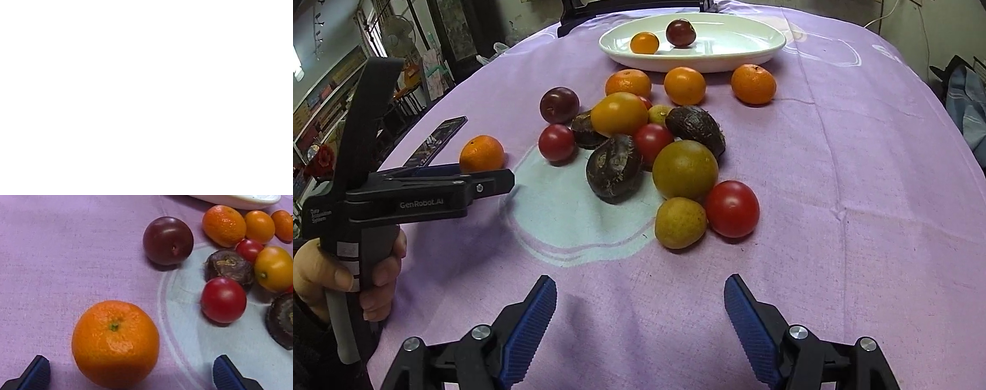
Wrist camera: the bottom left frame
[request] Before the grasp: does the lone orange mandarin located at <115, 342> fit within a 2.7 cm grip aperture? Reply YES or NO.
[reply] NO
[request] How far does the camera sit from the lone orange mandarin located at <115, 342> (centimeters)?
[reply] 9.2
